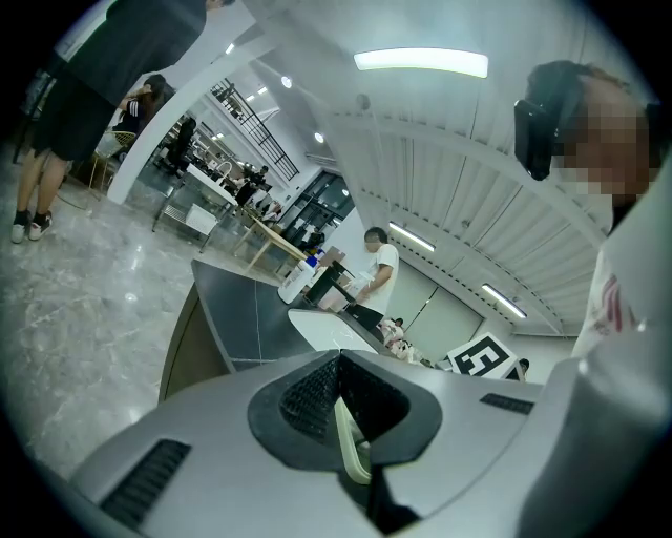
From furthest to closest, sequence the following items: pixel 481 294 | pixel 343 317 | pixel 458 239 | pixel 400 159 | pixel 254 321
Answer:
1. pixel 481 294
2. pixel 458 239
3. pixel 400 159
4. pixel 343 317
5. pixel 254 321

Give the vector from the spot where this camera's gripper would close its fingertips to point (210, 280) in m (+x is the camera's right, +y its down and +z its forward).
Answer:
(-0.231, -0.038, 0.124)

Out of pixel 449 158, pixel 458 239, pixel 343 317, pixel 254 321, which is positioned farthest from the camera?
pixel 458 239

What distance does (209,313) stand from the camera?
17.3cm

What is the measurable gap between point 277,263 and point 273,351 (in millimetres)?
3079

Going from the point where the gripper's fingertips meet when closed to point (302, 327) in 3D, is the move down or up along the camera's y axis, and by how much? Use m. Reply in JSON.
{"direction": "down", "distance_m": 0.078}

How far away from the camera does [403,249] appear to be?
15.008ft

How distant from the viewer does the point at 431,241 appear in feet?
10.99

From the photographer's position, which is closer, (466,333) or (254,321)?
(254,321)

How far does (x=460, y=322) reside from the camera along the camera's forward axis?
375.1 centimetres

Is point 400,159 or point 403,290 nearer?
point 400,159

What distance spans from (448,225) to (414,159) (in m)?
1.36

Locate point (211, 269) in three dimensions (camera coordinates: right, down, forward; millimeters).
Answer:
(-247, -3, 261)

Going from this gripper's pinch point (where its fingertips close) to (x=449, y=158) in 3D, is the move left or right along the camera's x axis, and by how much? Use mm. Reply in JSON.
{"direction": "right", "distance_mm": 1363}

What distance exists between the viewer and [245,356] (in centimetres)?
16.2

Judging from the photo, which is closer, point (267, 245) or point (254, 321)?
point (254, 321)

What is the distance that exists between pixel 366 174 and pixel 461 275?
340.4 cm

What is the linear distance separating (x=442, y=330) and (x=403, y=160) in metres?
4.30

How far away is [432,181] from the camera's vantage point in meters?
2.01

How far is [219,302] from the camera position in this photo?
209 millimetres

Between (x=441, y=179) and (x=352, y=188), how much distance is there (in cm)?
204.5

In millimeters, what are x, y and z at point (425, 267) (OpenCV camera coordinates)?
(2534, -107, 4275)

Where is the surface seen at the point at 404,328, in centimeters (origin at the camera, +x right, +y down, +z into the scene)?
(189.7, 164.1, 421.2)

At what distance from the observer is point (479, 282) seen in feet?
10.06

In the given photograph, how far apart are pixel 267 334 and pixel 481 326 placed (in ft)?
17.95

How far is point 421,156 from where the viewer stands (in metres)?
1.76

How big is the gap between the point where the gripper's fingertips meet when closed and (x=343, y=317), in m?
0.68
